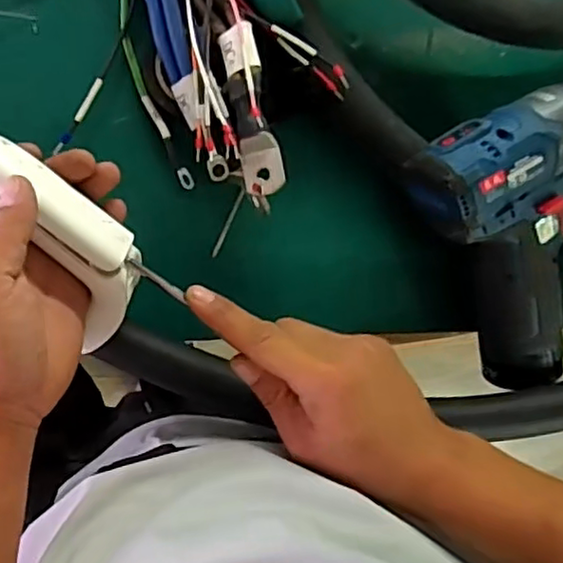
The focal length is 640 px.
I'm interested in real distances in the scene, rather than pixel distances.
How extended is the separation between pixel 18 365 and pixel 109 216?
3.80 inches

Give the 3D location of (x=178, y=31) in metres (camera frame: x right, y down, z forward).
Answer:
(-0.068, -0.152, 0.402)

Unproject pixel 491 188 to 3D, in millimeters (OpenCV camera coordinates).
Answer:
(111, -50, 410)

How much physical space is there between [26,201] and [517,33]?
1.081ft

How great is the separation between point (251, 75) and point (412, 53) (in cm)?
14.6

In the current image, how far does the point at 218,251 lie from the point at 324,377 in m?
0.163

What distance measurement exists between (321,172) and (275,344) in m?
0.165

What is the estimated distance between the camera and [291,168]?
0.449m

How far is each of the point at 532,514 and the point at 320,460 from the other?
0.325 feet

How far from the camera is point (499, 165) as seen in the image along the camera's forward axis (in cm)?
40.7

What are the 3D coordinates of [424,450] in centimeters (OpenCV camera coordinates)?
(6.6, 8.6, 33.9)

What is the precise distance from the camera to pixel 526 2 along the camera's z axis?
0.438 meters

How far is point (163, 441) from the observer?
0.409 metres

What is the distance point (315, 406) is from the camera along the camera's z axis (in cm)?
32.7

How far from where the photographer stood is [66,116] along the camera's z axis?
0.411 meters

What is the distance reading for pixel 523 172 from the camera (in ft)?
1.359

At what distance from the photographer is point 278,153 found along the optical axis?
400 mm

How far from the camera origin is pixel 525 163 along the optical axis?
0.413m
